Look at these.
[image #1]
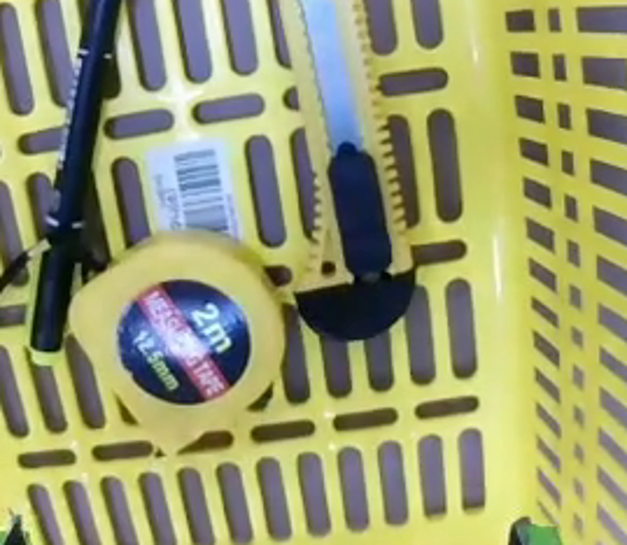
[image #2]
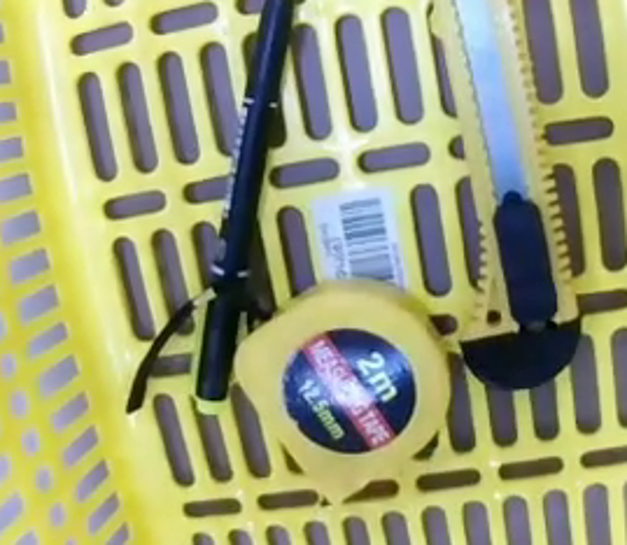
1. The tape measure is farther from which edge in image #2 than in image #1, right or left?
left
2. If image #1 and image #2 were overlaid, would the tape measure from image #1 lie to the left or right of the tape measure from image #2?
left
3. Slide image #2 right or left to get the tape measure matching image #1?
left
